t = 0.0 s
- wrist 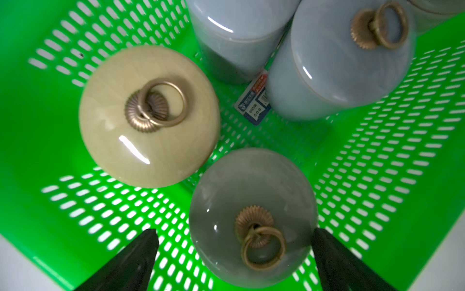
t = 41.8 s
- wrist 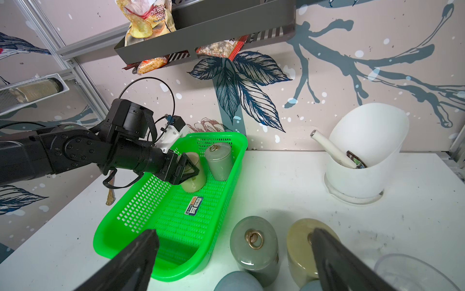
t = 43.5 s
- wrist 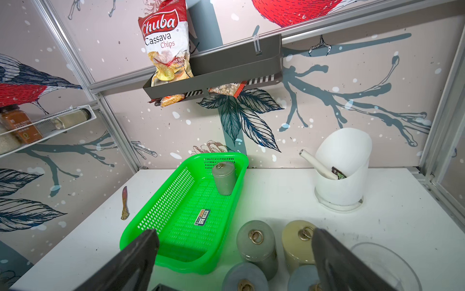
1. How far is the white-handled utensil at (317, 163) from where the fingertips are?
roughly 0.384 meters
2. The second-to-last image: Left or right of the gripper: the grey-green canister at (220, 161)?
left
